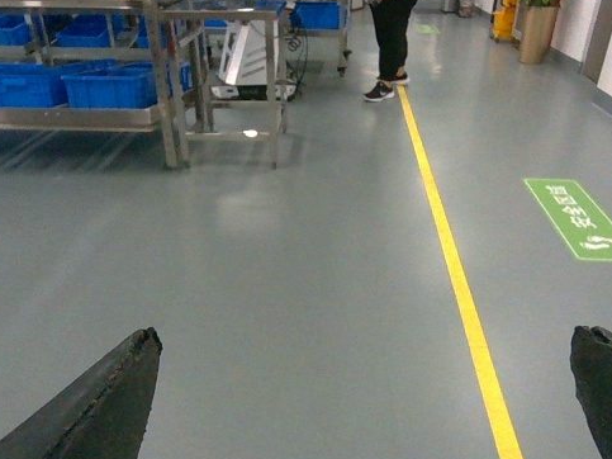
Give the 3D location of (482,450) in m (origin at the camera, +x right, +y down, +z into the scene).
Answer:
(0.419, 0.529, 1.199)

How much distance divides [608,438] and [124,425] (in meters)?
0.083

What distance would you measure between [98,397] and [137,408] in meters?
0.013

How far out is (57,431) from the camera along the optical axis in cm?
7.1

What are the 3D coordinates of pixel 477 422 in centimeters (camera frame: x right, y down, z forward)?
(43.0, 48.8, 126.9)

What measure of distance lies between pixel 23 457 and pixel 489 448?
52.21 inches

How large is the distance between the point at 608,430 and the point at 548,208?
241.8 cm

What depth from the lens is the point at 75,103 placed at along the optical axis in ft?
7.845

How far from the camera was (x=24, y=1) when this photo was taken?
2176mm

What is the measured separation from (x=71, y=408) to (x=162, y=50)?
2.518 metres

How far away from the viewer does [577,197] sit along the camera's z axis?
2.373m

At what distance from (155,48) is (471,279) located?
1.699 meters

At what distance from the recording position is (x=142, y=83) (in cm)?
242.0

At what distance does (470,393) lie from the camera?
4.420 ft

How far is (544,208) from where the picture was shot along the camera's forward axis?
2269 mm

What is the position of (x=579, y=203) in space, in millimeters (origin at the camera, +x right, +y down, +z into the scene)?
(1258, -119, 2320)

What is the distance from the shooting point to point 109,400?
0.080 m

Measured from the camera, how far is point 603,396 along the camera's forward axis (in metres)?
0.088
